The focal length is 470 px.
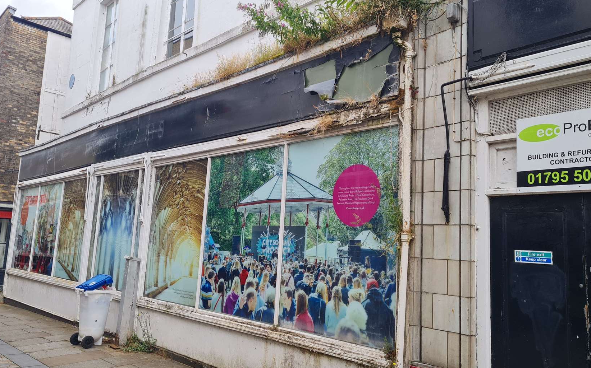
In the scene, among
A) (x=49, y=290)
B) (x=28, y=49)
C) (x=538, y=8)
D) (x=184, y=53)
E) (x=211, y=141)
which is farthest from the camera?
(x=28, y=49)

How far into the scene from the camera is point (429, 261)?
15.7 feet

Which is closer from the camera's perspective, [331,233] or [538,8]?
[538,8]

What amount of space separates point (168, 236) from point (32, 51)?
13.8 metres

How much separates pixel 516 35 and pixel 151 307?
7.01m

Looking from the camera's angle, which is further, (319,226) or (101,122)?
(101,122)

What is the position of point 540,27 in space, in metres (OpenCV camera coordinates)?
(2.26, -1.45, 4.34)

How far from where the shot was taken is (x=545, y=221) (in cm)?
419

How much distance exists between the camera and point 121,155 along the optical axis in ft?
33.0

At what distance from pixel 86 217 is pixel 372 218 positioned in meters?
7.97

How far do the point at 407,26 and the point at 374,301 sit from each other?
10.2ft

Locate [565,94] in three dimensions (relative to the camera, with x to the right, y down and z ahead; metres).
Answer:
(2.42, -0.80, 4.22)

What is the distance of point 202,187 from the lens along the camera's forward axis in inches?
318

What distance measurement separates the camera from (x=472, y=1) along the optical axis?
15.8 feet

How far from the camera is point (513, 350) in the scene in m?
4.22

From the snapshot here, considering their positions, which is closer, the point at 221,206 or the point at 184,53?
the point at 221,206

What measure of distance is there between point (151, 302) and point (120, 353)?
947 millimetres

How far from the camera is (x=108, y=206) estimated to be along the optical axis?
10.4 meters

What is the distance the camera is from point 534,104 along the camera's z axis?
14.4 feet

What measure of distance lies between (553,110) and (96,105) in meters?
10.8

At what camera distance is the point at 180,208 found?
8.53 metres

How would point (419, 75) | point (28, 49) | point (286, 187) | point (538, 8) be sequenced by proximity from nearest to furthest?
point (538, 8)
point (419, 75)
point (286, 187)
point (28, 49)

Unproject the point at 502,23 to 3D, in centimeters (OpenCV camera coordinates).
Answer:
(202, -157, 459)
